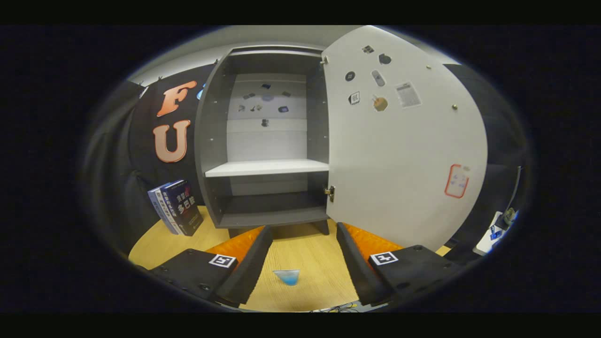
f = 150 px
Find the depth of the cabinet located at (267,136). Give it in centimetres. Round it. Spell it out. sixty-eight centimetres
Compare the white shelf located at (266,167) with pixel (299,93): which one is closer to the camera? the white shelf located at (266,167)
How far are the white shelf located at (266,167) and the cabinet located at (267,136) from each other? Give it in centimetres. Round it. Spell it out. twenty-seven centimetres
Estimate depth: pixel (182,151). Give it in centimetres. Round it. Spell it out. seventy-one centimetres
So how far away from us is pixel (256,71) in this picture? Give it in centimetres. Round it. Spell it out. fifty-six centimetres
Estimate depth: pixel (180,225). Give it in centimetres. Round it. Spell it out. forty-four centimetres
